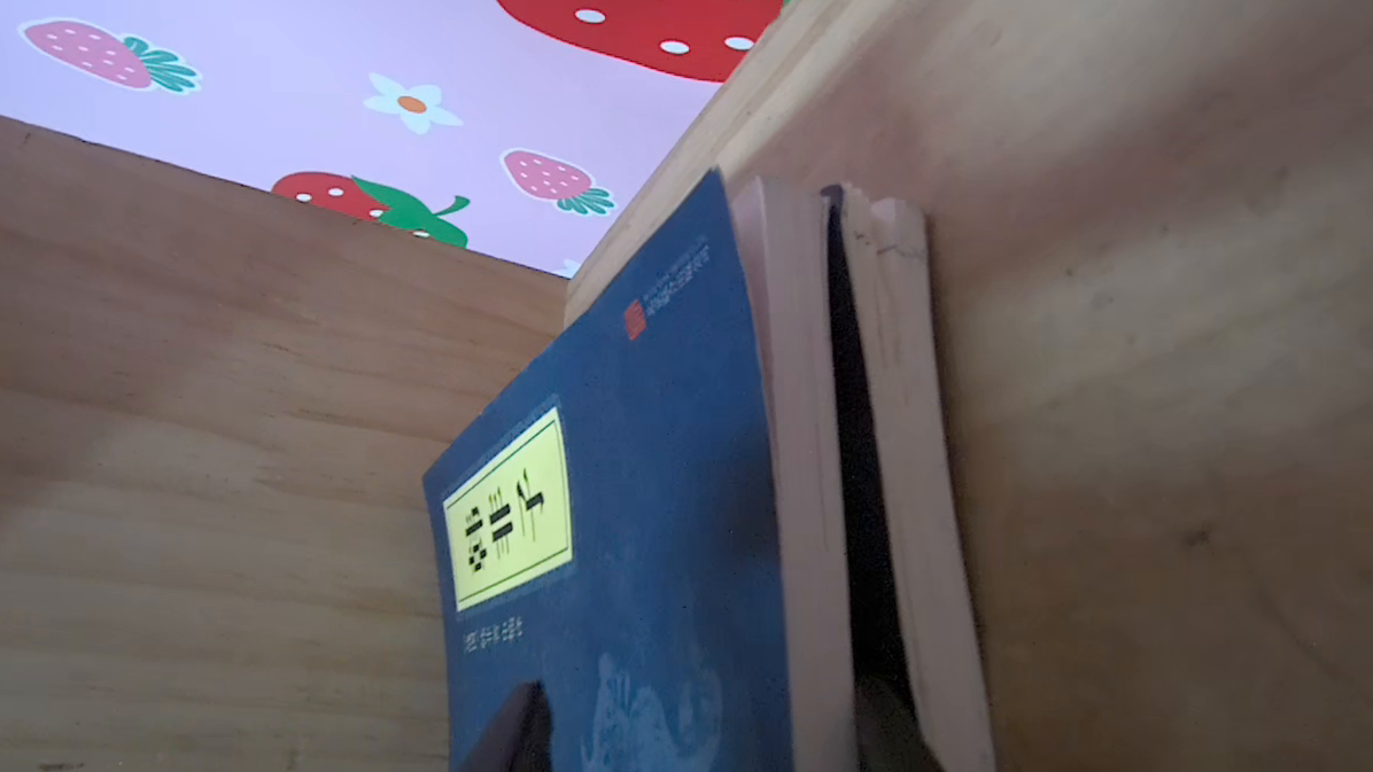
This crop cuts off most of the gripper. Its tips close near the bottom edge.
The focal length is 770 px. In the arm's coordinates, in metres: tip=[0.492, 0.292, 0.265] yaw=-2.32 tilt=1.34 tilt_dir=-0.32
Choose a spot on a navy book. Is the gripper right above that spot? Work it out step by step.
Navy book: pixel (636, 452)
Spot straight below the gripper: (708, 731)
Error right in the picture: about -0.012 m
Error up in the picture: about 0.038 m
Picture right, in the arm's axes = (cos(yaw), sin(yaw)) = (cos(-2.32), sin(-2.32)) = (-0.681, -0.732)
Picture up, in the arm's axes = (-sin(yaw), cos(yaw)) = (0.732, -0.681)
Move = error right * picture right + error up * picture up = -0.012 * (-0.681, -0.732) + 0.038 * (0.732, -0.681) = (0.036, -0.017) m
New position = tip + move = (0.492, 0.292) + (0.036, -0.017) = (0.528, 0.275) m
Distance to move = sqrt(0.036^2 + (-0.017)^2) = 0.040 m
Lined up (within 0.02 m)? 0.040 >= 0.02, so no
